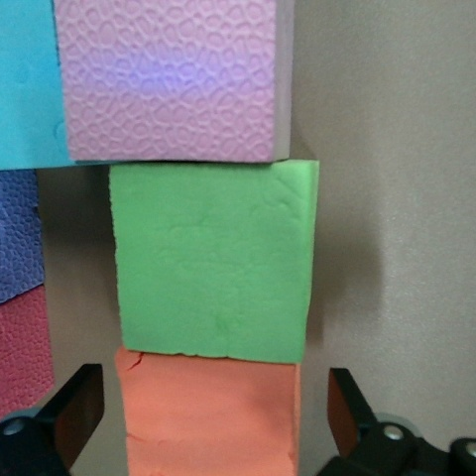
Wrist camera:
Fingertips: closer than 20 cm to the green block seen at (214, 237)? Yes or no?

yes

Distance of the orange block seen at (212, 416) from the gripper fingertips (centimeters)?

That's about 3.7 cm.

